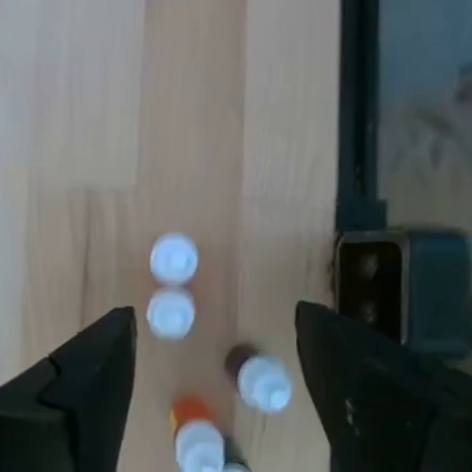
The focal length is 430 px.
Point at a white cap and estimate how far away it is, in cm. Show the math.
Location: (175, 257)
Opposite edges: (173, 234), (173, 285)
Span in the image = 285 − 234 = 51 px
True span ≈ 1.8 cm
Distance = focal length × true span ÷ span in the image = 430 × 1.8 ÷ 51 = 15.2 cm
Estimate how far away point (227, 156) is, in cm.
19.1
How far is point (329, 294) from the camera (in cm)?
19.2
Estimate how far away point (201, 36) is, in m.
0.192
